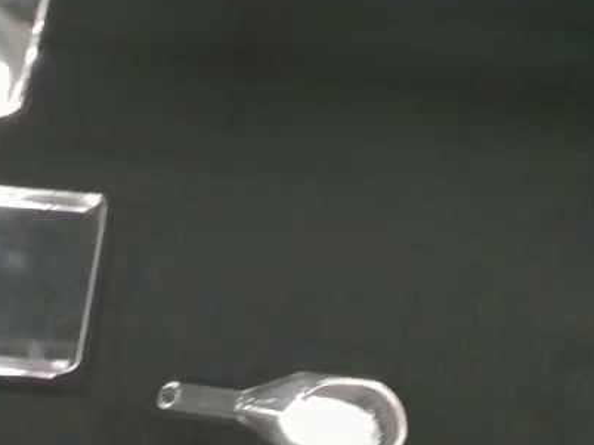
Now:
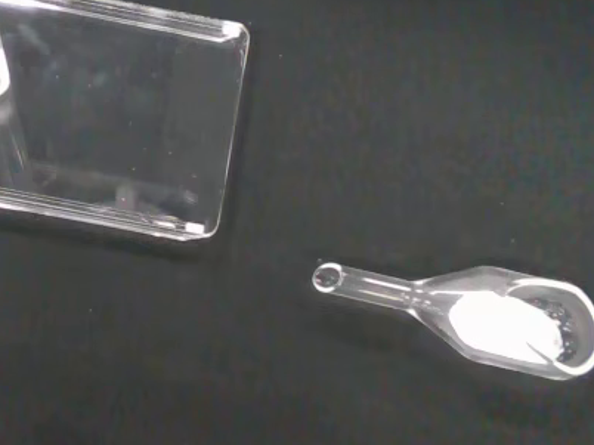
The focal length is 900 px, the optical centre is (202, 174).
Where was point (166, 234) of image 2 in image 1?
[35, 373]
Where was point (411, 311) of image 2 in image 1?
[240, 418]
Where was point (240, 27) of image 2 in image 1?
[100, 197]
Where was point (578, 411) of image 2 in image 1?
out of view
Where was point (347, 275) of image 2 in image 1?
[184, 392]
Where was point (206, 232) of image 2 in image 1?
[67, 368]
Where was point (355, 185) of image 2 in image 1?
[197, 316]
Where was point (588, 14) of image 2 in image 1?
[391, 157]
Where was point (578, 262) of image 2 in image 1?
[390, 363]
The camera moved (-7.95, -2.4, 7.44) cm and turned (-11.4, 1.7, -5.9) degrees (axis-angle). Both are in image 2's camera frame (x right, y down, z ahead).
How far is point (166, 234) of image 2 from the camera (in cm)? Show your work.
Same point in image 1: (35, 373)
Lens distortion: small
Without the rotation = (35, 373) rotated by (11.4, -1.7, 5.9) degrees = (1, 173)
Disparity in x = 1 - 166 = -165 px
Pixels from centre = 1 - 202 = -201 px
Depth = (focal length * move right - pixels from centre * move ahead) / disparity = (900 * (-7.95) - (-201) * 7.44) / (-165) = (-7155 - (-1495.44)) / (-165) = -5659.56 / (-165) = 34.3 cm
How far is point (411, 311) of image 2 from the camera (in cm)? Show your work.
Same point in image 1: (240, 418)
Lens distortion: small
Without the rotation = (240, 418) rotated by (11.4, -1.7, 5.9) degrees = (197, 235)
Disparity in x = 197 - 411 = -214 px
Pixels from centre = 197 - 202 = -5 px
Depth = (focal length * move right - pixels from centre * move ahead) / disparity = (900 * (-7.95) - (-5) * 7.44) / (-214) = (-7155 - (-37.2)) / (-214) = -7117.8 / (-214) = 33.3 cm
